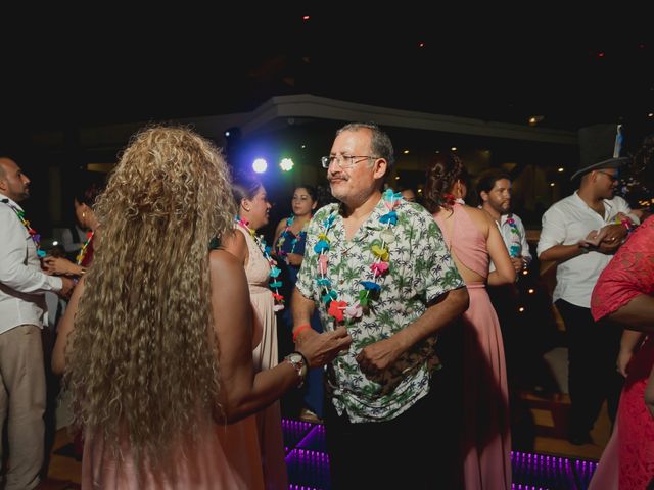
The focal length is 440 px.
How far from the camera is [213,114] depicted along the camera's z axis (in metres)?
10.9

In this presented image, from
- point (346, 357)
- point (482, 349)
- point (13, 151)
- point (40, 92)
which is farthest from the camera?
point (13, 151)

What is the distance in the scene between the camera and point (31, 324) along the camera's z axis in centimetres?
249

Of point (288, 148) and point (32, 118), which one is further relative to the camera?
point (288, 148)

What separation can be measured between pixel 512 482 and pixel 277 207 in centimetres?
803

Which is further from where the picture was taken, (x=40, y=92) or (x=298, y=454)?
(x=40, y=92)

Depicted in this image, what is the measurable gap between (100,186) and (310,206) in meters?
2.25

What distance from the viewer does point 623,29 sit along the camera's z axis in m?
4.59

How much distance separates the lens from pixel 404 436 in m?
1.79

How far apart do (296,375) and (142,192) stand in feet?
2.15

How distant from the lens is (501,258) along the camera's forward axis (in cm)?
241

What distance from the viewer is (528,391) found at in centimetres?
404

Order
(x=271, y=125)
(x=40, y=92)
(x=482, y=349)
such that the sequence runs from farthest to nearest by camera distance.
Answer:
1. (x=271, y=125)
2. (x=40, y=92)
3. (x=482, y=349)

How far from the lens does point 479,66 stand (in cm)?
762

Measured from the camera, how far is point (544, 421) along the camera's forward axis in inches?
135

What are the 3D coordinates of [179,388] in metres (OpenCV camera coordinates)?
(-0.36, 0.35, 1.05)

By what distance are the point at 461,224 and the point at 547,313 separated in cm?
342

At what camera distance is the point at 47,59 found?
5613 millimetres

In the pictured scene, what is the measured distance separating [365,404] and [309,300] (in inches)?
20.2

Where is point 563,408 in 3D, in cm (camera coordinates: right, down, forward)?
(198, 138, 365)

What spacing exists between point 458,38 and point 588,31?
5.85 feet

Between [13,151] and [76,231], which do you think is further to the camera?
[13,151]

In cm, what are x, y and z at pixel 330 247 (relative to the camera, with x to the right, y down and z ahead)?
(2, 1, 191)
